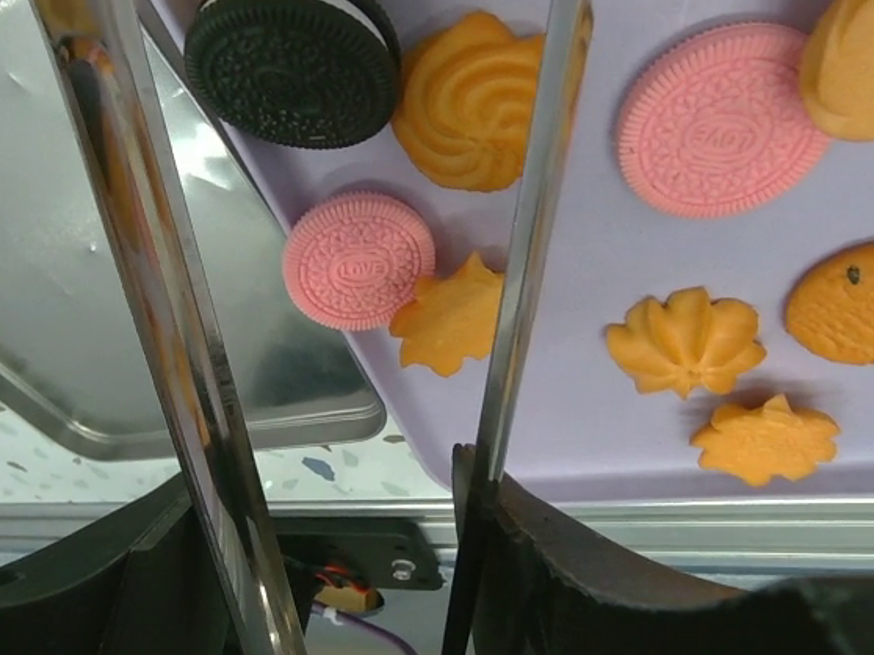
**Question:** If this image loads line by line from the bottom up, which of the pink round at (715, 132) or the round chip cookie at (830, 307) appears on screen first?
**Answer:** the round chip cookie

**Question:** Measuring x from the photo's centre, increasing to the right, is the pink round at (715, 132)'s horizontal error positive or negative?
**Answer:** positive

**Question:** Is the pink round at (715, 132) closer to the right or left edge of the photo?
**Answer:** right

